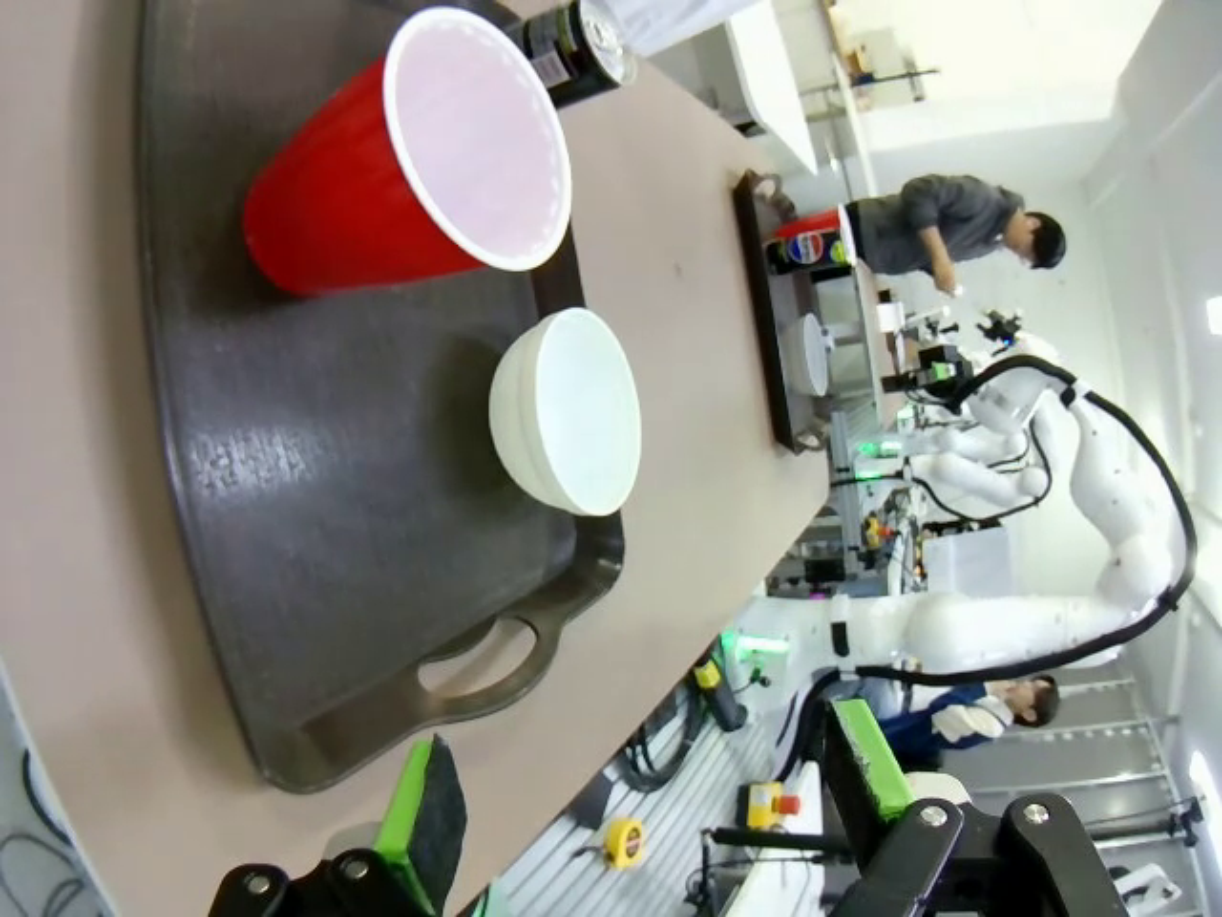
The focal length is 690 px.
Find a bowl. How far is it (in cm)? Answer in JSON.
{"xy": [562, 402], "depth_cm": 34.6}
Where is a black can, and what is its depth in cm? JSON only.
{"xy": [575, 46], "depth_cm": 38.2}
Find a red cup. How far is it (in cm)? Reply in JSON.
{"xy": [468, 148], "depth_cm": 24.2}
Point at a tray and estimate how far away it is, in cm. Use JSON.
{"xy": [363, 539], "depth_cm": 29.0}
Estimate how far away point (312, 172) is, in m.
0.203
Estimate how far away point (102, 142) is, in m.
0.180
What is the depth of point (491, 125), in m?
0.241
